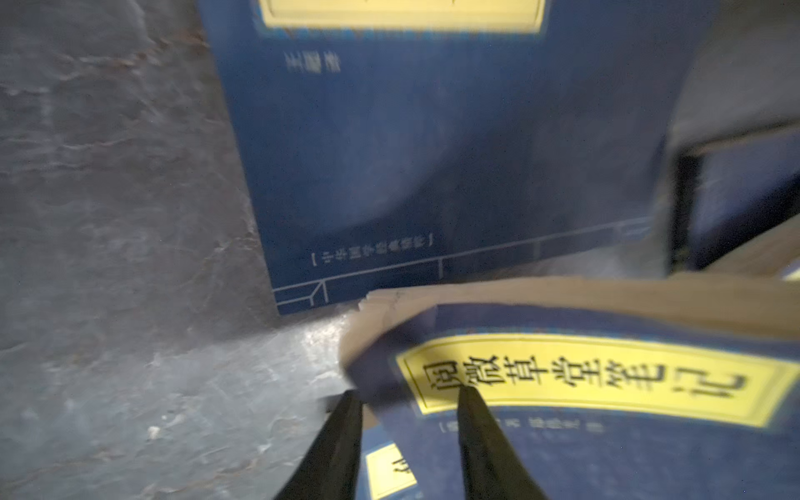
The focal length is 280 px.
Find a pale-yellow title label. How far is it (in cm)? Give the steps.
Position in the image: (506, 16)
Edges: (261, 16), (543, 16)
Size in pixels = 543 - 261 = 282 px
Physical size: about 9.2 cm
Distance from the camera = focal length * physical size / size in pixels = 280 * 9.2 / 282 = 9.1 cm
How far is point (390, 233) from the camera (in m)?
0.112
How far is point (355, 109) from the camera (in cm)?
9.4
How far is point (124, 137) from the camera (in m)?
0.092
